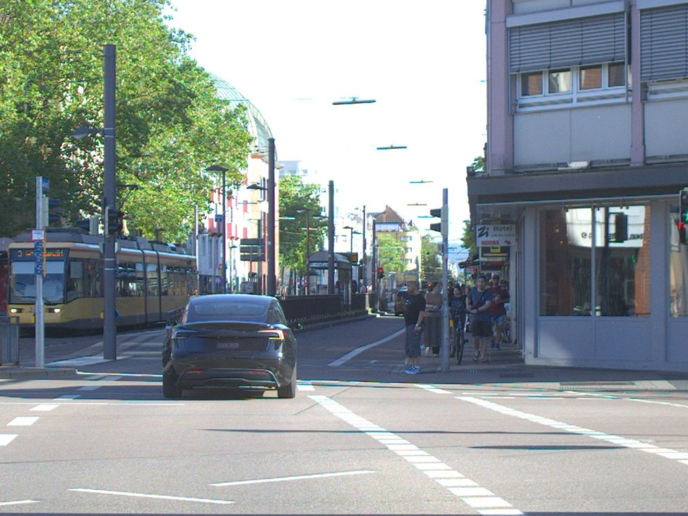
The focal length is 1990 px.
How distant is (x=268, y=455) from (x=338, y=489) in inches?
136

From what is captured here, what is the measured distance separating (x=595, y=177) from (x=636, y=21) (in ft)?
9.70

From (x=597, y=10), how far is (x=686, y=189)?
4.32 metres

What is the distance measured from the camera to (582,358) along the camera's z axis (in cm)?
3887

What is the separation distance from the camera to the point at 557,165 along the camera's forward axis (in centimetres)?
3856

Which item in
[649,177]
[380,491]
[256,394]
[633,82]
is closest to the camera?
[380,491]

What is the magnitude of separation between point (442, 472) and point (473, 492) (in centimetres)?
175

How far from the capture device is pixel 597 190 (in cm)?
3701

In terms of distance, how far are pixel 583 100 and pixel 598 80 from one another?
52cm

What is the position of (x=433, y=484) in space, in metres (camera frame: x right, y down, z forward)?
(0.67, 1.67, 14.83)

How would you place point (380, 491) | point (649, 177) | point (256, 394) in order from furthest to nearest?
1. point (649, 177)
2. point (256, 394)
3. point (380, 491)

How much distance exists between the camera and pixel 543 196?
125 feet

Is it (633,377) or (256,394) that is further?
(633,377)

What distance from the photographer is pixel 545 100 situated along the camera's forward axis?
39381 mm

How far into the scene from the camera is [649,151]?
36878 mm

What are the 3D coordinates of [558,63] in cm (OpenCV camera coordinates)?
(410, -372, 3847)

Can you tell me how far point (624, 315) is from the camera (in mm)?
46655

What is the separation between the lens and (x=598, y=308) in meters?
46.7

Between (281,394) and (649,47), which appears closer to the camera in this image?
(281,394)

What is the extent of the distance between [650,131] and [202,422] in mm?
15719

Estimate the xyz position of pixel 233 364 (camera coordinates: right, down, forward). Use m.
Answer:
(-1.45, 1.39, 26.14)

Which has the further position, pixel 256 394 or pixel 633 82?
pixel 633 82

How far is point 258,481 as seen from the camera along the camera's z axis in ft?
49.8
